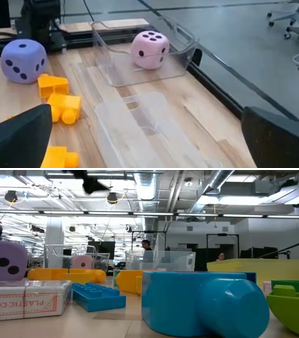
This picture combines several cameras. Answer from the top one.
[request] Estimate, in the real 3D scene, the distance from the spot at pixel (266, 97) to the spot at pixel (223, 22). No need to be exact.
[reply] 170 centimetres.
[request] From the camera's viewpoint, is the spot at pixel (210, 129) closer in than the spot at pixel (294, 51)?
[reply] Yep.
[request] Order the spot at pixel (289, 154) and the spot at pixel (199, 141) by distance to the camera: which is closest?
[reply] The spot at pixel (289, 154).
[request] Range to the spot at pixel (22, 43)? No need to be exact.
[reply] 58 centimetres.
[request] Can you tell me whether the spot at pixel (266, 97) or the spot at pixel (223, 22) is closer to the camera?
[reply] The spot at pixel (266, 97).
